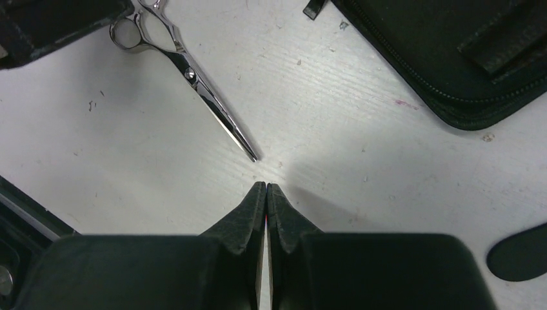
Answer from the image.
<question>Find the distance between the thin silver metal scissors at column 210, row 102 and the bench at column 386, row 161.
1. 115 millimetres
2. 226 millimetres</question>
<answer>1</answer>
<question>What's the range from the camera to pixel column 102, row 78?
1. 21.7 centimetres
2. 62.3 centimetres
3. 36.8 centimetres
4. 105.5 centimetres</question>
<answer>1</answer>
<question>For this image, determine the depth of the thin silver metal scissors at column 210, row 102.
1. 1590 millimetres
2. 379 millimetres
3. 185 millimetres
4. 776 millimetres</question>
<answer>3</answer>
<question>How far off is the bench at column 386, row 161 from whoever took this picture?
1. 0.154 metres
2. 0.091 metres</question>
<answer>1</answer>
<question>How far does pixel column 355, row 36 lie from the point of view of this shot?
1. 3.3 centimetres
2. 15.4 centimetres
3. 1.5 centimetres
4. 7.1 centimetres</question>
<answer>2</answer>
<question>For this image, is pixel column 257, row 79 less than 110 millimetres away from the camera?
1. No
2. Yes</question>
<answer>1</answer>
